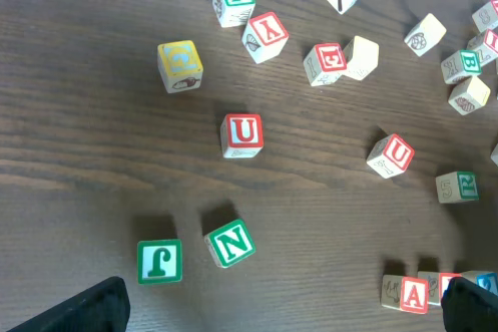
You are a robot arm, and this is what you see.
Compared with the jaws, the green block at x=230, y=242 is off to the left.
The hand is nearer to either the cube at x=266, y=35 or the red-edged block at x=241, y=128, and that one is the red-edged block.
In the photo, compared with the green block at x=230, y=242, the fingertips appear lower.
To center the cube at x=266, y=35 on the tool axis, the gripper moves 0.02 metres left and 0.06 metres up.
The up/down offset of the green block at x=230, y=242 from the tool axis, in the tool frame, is 0.08 metres down.
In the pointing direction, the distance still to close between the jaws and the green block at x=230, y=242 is 0.14 metres.
